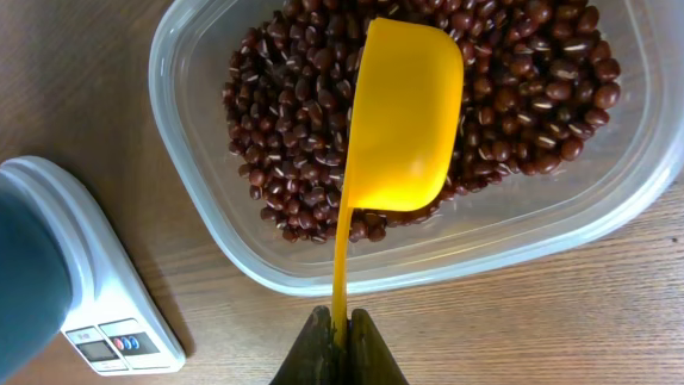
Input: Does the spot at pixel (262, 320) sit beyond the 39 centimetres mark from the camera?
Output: No.
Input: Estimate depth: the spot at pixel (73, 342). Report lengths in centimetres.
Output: 40.0
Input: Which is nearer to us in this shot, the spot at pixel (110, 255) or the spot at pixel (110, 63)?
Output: spot at pixel (110, 63)
